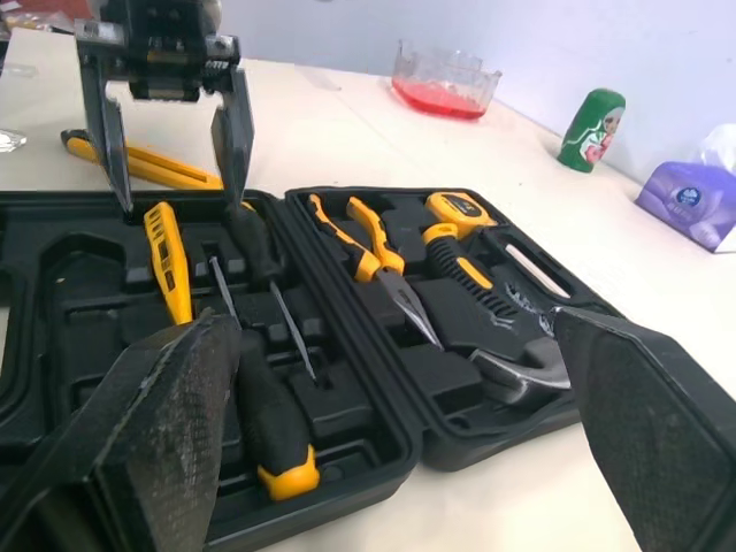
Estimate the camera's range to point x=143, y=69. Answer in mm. The z-distance from the camera to point x=143, y=69 is 230 mm.
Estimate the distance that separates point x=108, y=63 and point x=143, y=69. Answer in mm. A string stretched from point x=108, y=63 to point x=143, y=69 would measure 16 mm.
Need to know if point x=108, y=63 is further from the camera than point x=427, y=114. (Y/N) N
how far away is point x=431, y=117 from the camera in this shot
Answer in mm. The distance from the camera to point x=431, y=117 comes out to 696 mm.
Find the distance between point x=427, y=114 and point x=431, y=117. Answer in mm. As the crow flies, point x=427, y=114 to point x=431, y=117 is 16 mm.
